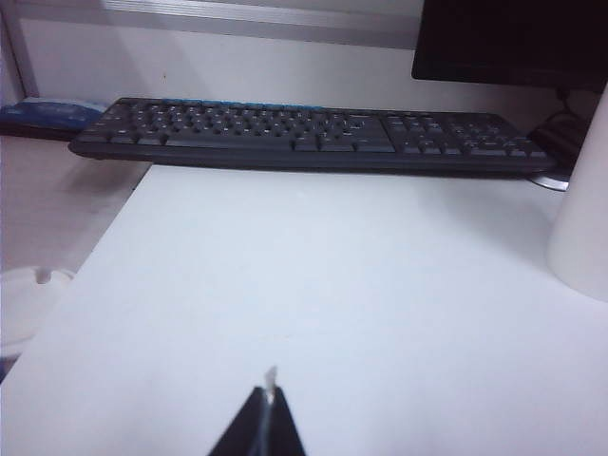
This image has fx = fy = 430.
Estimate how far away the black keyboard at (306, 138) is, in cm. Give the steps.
Physical size: about 42.5 cm
Opposite edges: (85, 128), (544, 149)
Size in pixels = sqrt((544 - 85)^2 + (149 - 128)^2) = 459 px
Depth = focal length * physical size / size in pixels = 430 * 42.5 / 459 = 39.8 cm
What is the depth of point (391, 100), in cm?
58.0
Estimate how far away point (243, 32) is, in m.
0.539
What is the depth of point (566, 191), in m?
0.290
